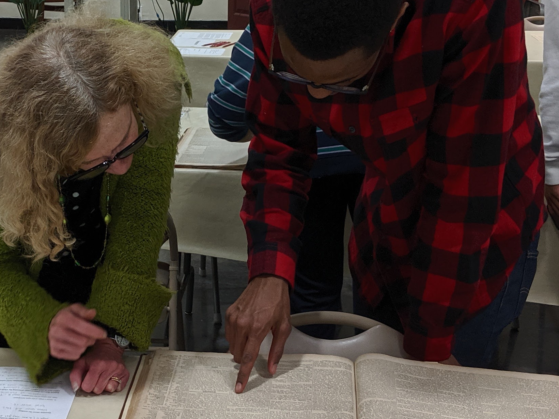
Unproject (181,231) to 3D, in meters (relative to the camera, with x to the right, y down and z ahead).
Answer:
(-0.26, 0.06, 2.37)

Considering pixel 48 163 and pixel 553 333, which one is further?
pixel 553 333

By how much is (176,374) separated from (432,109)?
1.72 feet

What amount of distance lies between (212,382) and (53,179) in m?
0.36

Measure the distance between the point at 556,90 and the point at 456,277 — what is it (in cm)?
86

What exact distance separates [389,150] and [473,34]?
21 centimetres

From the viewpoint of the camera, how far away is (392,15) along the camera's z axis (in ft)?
3.64

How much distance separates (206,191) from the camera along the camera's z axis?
7.67 ft

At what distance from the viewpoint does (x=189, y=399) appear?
3.93ft

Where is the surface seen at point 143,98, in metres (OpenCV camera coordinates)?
(-0.20, -0.16, 1.29)

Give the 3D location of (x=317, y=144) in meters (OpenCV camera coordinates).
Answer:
(0.07, -0.13, 1.80)

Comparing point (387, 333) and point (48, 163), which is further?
point (387, 333)

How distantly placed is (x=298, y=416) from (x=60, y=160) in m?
0.46

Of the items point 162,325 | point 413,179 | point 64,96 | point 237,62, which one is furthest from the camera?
point 162,325

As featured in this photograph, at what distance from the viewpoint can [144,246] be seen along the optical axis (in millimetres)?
1394

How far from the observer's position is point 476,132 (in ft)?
4.23

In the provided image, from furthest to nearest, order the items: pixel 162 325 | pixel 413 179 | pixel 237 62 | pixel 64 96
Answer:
pixel 162 325
pixel 237 62
pixel 413 179
pixel 64 96

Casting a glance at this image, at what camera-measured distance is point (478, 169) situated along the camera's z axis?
1301 millimetres

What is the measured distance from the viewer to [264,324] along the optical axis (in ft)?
4.15

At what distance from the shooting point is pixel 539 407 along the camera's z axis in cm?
122

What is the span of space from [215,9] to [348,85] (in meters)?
6.96

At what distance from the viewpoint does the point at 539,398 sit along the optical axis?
4.08ft

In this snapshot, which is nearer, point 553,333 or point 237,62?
point 237,62
